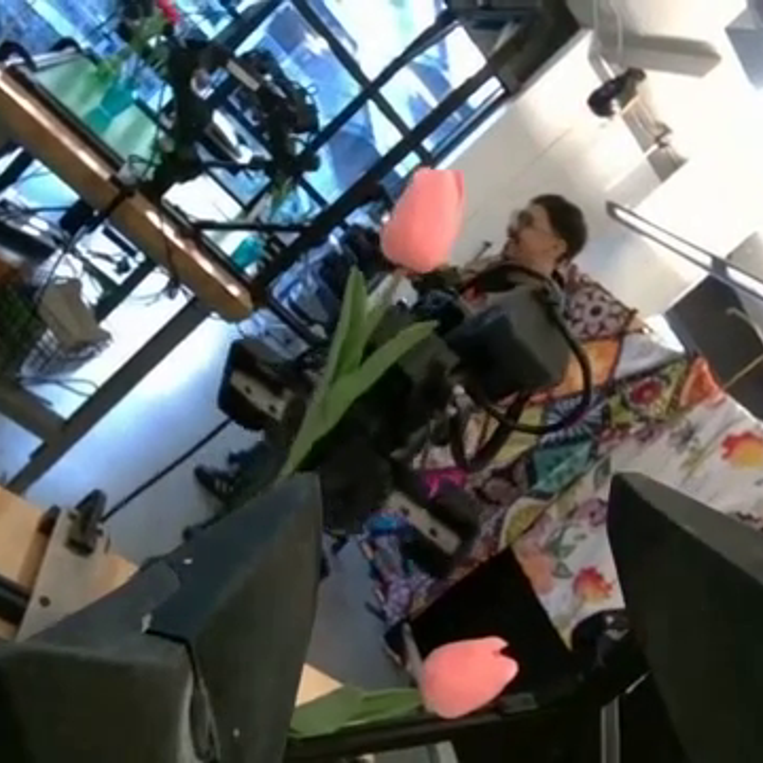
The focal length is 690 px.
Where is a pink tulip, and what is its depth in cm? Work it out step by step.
Pixel: (469, 670)
Edges: (422, 690), (514, 659)
Size in the image = √((514 - 422)² + (690 - 659)²) = 97 px
Real size ≈ 4.8 cm
Depth = focal length × real size / size in the image = 690 × 4.8 / 97 = 34.1 cm
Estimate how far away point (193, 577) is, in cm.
7.0
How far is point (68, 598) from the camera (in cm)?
55.4
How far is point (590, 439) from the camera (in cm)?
286.7
